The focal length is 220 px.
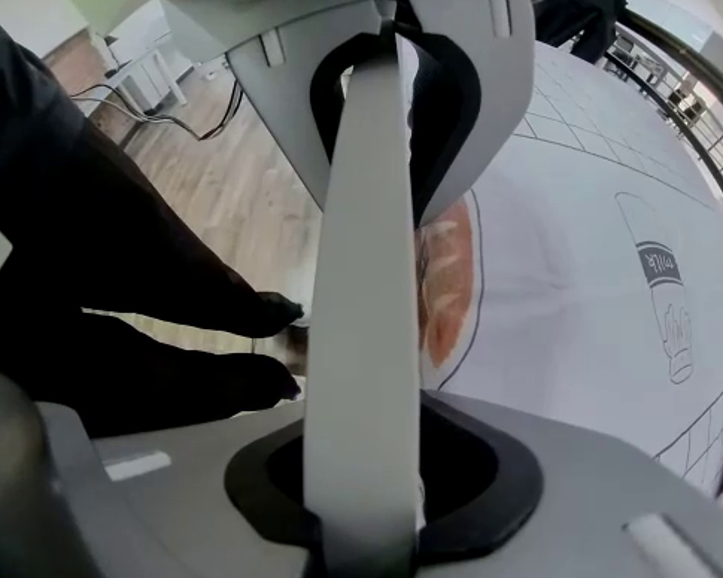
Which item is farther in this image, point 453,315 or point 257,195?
point 257,195

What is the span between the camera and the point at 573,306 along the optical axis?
0.110 meters

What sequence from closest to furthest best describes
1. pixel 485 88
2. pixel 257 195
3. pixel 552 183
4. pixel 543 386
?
pixel 485 88, pixel 543 386, pixel 552 183, pixel 257 195

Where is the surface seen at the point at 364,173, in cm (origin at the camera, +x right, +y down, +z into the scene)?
(0.0, -3.0, 5.4)

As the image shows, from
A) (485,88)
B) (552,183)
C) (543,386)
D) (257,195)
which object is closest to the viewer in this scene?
(485,88)

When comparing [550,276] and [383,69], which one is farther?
[550,276]

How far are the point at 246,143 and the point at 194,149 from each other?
1.562 feet

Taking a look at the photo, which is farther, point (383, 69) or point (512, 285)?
point (512, 285)

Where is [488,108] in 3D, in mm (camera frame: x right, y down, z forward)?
(44, -65, 59)

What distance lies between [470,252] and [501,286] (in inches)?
1.10

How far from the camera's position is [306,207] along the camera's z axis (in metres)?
1.023

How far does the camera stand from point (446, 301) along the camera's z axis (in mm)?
119

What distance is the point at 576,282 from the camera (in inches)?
4.48

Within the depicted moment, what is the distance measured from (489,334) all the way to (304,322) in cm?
82.7

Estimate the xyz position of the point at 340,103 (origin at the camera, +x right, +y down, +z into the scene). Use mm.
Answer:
(-9, -71, 71)

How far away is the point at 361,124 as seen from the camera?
0.186 feet

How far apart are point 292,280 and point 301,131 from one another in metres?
0.893

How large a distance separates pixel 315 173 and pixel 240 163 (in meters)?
1.450

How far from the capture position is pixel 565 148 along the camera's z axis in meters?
0.151

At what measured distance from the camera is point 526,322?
111mm

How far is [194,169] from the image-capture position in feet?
3.917

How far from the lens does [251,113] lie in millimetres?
1310

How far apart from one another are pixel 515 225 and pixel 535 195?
0.041 meters
